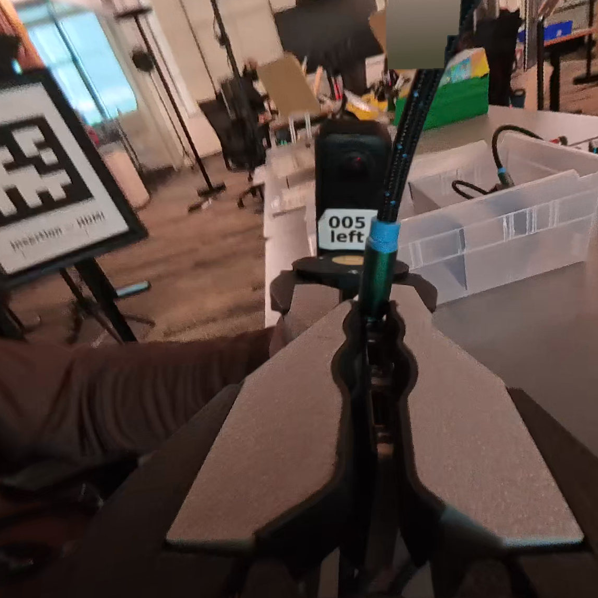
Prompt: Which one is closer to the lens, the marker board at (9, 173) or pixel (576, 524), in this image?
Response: pixel (576, 524)

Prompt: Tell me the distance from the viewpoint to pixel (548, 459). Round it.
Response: 7 centimetres

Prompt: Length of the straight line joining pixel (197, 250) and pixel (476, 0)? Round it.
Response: 381 centimetres

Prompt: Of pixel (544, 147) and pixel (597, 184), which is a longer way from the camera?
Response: pixel (544, 147)

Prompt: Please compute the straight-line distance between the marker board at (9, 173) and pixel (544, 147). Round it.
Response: 82 centimetres

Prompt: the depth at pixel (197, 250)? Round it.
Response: 380 centimetres

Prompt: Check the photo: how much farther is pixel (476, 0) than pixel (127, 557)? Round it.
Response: 3 centimetres

